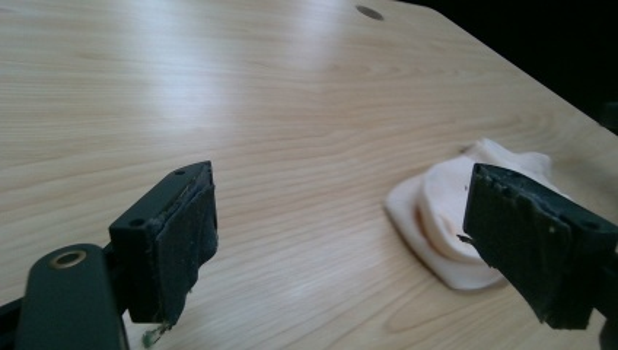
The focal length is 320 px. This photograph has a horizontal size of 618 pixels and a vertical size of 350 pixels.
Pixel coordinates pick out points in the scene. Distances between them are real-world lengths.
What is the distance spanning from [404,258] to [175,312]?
0.437 feet

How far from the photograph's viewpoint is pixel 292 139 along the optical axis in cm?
21.5

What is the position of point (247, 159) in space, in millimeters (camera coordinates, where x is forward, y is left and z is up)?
(189, 37, 9)

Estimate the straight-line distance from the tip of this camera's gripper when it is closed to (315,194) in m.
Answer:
0.074

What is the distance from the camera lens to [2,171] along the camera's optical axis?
136 millimetres

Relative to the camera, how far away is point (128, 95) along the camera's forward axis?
0.193 m

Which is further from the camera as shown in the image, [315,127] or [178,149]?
[315,127]

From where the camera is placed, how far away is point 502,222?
0.270ft

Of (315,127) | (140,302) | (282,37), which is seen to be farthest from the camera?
(282,37)

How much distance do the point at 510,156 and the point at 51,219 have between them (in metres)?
0.310

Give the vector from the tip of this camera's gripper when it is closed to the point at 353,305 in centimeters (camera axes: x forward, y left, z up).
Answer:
(3.3, -1.1, -5.3)

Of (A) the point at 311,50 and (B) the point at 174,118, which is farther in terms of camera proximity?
(A) the point at 311,50

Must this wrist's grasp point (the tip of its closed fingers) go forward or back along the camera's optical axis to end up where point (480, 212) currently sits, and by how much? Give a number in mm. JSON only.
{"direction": "back", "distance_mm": 22}

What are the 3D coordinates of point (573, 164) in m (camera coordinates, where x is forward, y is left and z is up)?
(0.345, -0.291, 0.012)

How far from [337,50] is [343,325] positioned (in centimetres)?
29.2

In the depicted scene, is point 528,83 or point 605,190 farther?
point 528,83

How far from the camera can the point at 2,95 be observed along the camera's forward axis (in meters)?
0.163

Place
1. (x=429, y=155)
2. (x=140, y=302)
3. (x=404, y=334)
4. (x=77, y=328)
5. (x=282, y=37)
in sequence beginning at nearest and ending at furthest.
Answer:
(x=77, y=328) < (x=140, y=302) < (x=404, y=334) < (x=429, y=155) < (x=282, y=37)

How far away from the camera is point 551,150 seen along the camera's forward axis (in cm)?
35.1

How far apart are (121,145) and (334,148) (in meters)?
0.130

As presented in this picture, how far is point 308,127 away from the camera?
0.230 meters

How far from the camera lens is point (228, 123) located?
205mm

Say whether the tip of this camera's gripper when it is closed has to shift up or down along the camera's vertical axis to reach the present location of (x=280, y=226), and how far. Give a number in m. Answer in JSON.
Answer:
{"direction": "down", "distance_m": 0.019}

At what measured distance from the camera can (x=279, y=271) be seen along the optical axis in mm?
146

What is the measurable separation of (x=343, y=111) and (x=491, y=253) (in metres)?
0.191

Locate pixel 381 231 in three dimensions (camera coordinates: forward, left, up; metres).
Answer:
(0.184, -0.042, -0.032)

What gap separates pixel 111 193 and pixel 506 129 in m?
0.378
